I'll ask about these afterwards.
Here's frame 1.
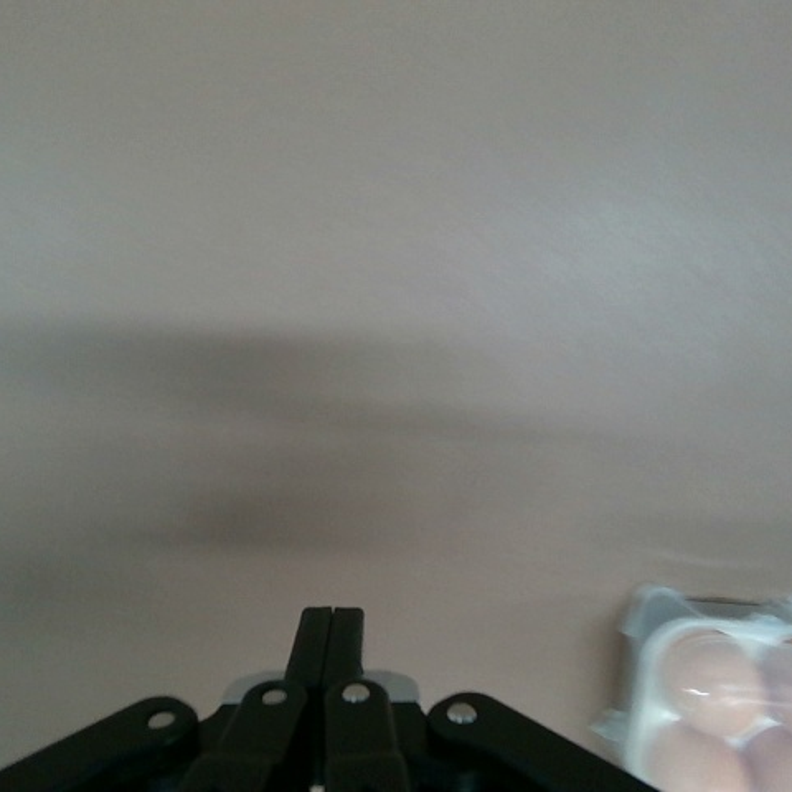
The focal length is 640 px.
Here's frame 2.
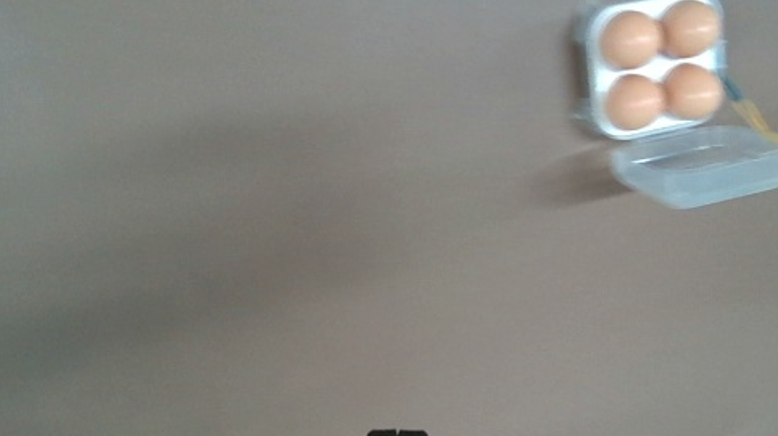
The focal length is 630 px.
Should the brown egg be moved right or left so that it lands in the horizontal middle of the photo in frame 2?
left

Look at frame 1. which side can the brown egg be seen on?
right

